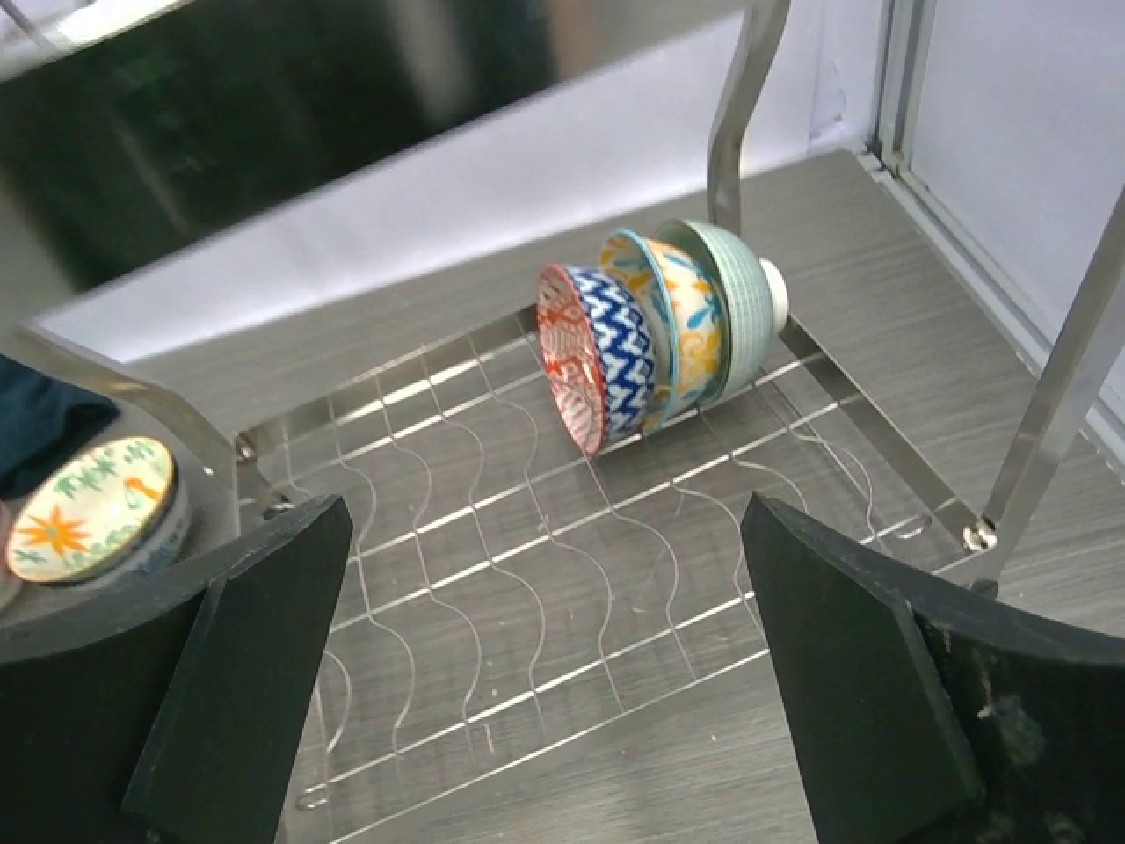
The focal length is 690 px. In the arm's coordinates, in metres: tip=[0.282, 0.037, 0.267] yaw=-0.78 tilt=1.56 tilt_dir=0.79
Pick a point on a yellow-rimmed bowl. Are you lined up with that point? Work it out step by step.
Yellow-rimmed bowl: pixel (674, 289)
Spot straight below the gripper: (679, 784)
Offset right in the picture ~ 0.037 m
Offset up in the picture ~ 0.207 m
Picture right, in the arm's axes = (cos(yaw), sin(yaw)) = (cos(-0.78), sin(-0.78)) = (0.711, -0.703)
Picture up, in the arm's axes = (-sin(yaw), cos(yaw)) = (0.703, 0.711)
Move = offset right * picture right + offset up * picture up = 0.037 * (0.711, -0.703) + 0.207 * (0.703, 0.711) = (0.172, 0.121) m
Goal = tip + move = (0.282, 0.037) + (0.172, 0.121) = (0.454, 0.158) m
Distance to move = sqrt(0.172**2 + 0.121**2) = 0.210 m
Lined up (within 0.02 m)? 0.210 >= 0.02, so no
